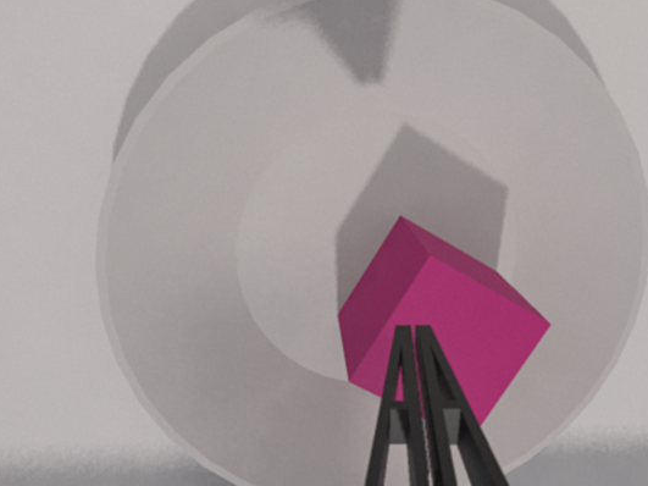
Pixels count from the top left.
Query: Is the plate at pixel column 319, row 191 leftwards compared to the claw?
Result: yes
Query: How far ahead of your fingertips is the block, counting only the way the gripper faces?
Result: 33mm
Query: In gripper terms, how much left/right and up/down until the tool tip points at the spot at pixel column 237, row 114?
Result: 51mm to the left and 33mm up
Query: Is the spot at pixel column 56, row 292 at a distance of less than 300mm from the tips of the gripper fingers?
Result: yes
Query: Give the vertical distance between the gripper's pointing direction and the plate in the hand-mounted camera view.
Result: 4mm up
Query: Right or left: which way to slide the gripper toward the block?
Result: right
